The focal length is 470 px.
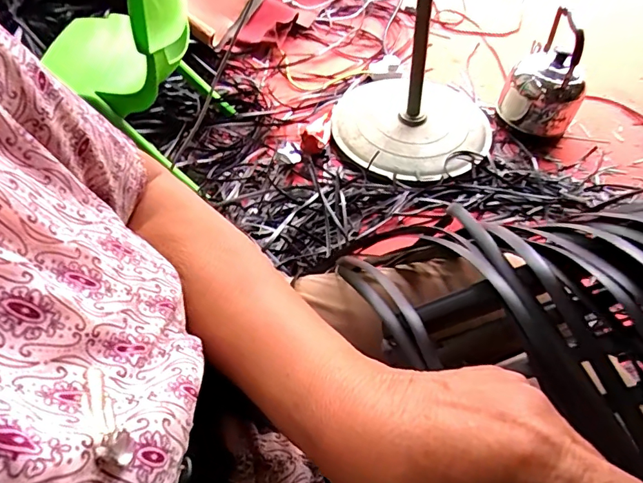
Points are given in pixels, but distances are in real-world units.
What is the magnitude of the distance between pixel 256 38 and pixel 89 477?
161.1 cm

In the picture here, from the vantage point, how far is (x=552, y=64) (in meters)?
1.17

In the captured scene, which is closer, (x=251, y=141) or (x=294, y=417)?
(x=294, y=417)

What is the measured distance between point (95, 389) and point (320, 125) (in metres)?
1.14

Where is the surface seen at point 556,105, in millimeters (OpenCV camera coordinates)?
(628, -363, 1210)

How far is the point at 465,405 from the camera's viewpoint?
0.590 feet

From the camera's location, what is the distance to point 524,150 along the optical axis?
1224mm

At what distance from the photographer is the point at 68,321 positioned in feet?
0.57

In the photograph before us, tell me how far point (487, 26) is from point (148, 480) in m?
2.00

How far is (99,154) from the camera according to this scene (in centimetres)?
26.1

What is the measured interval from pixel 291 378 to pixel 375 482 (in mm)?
59

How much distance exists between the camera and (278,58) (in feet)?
4.96

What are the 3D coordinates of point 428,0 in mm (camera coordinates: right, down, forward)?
(246, -549, 1055)

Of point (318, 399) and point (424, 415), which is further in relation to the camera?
point (318, 399)

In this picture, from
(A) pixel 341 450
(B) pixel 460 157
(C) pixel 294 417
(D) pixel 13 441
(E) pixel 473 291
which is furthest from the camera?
(B) pixel 460 157

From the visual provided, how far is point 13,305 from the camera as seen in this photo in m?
0.16

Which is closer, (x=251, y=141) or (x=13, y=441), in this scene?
(x=13, y=441)

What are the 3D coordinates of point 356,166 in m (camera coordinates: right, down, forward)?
(0.091, -0.192, 1.186)

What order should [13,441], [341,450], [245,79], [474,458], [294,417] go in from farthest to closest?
[245,79] → [294,417] → [341,450] → [474,458] → [13,441]

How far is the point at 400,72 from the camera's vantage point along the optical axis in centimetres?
143.9

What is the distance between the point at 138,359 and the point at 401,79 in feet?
4.44

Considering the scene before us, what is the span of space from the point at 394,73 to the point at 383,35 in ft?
0.90

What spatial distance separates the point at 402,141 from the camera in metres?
1.20
